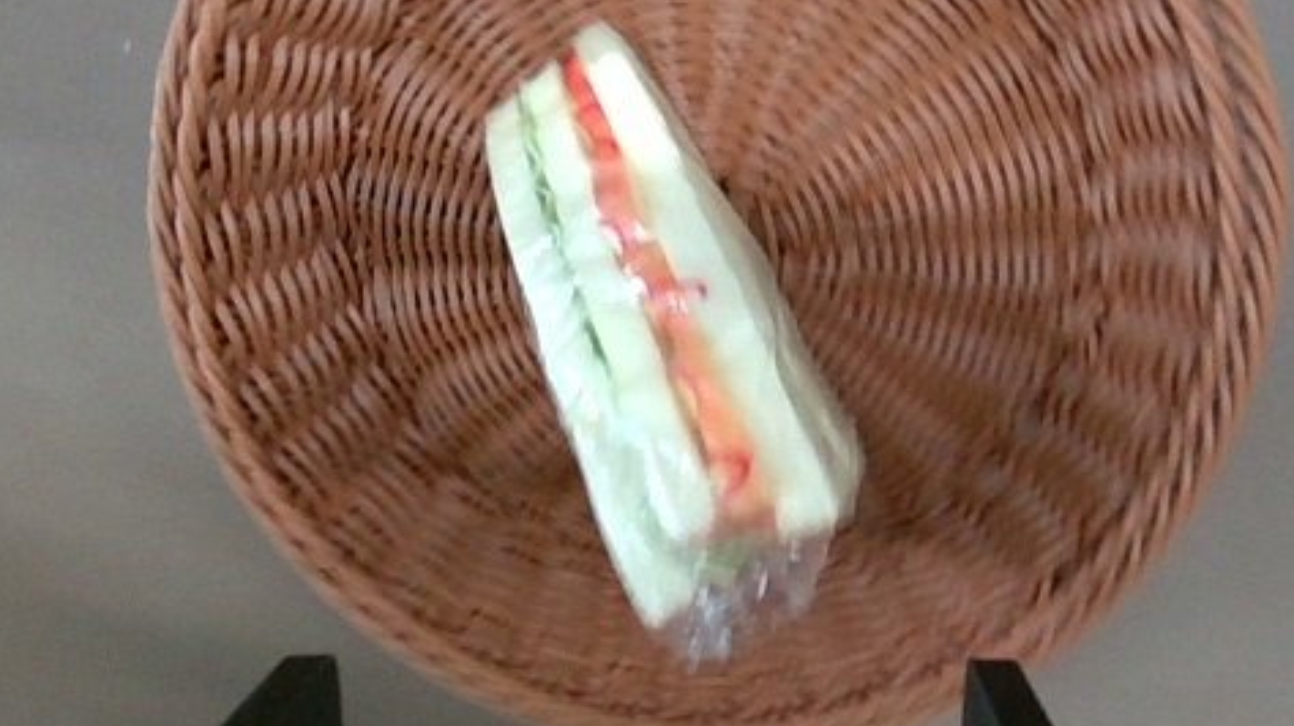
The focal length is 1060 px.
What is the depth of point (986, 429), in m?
0.32
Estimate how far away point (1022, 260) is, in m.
0.31
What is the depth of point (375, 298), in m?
0.32
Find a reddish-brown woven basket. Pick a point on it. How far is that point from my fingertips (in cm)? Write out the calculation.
Where the fingertips would meet: pixel (660, 675), depth ~ 16.3 cm
Reddish-brown woven basket: pixel (935, 9), depth ~ 29.3 cm
Ahead = object depth - fingertip depth = 29.3 - 16.3 = 13.0 cm
Right of the fingertips ~ 6.6 cm
Down from the fingertips ~ -14.3 cm
Straight-line distance = sqrt(ahead**2 + right**2 + down**2) = sqrt(13.0**2 + 6.6**2 + (-14.3)**2) = 20.4 cm
